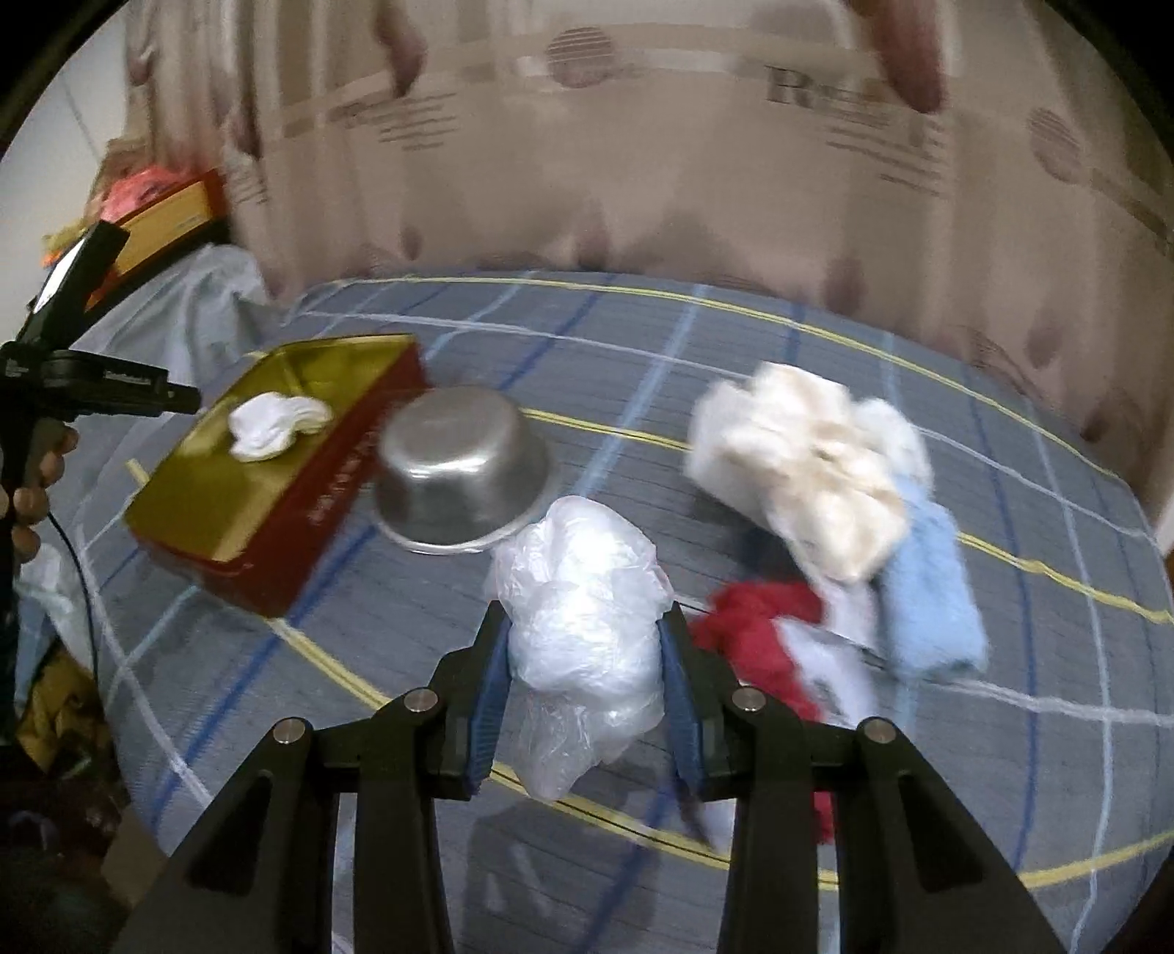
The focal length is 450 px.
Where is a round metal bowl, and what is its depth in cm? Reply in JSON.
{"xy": [467, 472], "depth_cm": 23.6}
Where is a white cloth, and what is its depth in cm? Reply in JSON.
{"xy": [266, 425], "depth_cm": 28.9}
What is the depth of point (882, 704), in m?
0.17
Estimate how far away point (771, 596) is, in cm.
16.9
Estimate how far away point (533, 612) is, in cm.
10.2
